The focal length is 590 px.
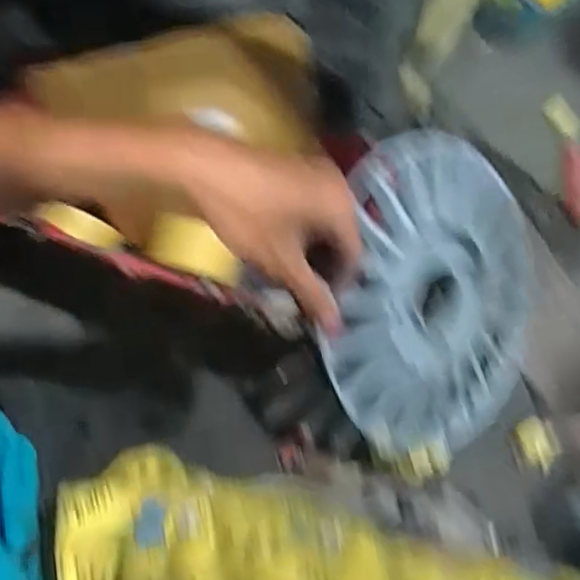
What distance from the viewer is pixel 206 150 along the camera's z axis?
1.010ft

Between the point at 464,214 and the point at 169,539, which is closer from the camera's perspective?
the point at 169,539

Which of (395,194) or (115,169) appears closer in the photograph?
(115,169)

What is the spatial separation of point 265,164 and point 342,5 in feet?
0.743

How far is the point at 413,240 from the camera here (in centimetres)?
59.4

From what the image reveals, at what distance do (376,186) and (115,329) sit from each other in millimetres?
348

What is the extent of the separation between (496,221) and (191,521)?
0.486 m

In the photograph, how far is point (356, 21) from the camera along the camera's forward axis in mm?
481

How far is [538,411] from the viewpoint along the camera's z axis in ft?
2.283

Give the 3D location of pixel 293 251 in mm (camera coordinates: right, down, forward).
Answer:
(2, -23, 343)

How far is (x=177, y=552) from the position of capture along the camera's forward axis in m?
0.282

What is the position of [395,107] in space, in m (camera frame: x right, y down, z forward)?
(0.099, -0.171, 0.552)

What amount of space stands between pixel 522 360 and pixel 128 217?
19.62 inches

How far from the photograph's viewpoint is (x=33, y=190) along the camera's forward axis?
1.065 ft

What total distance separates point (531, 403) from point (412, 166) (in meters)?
0.333

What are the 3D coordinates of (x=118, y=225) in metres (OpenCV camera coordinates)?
(-0.211, -0.079, 0.725)

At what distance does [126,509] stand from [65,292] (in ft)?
1.416

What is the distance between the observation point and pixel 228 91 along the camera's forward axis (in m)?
0.594

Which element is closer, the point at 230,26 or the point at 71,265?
the point at 230,26

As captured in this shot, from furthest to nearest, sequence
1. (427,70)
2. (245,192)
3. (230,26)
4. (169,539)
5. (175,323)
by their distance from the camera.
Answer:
1. (175,323)
2. (230,26)
3. (427,70)
4. (245,192)
5. (169,539)

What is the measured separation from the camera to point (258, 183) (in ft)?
1.043

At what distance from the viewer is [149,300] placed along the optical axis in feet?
2.242

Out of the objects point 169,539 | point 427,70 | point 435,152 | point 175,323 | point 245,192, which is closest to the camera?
point 169,539
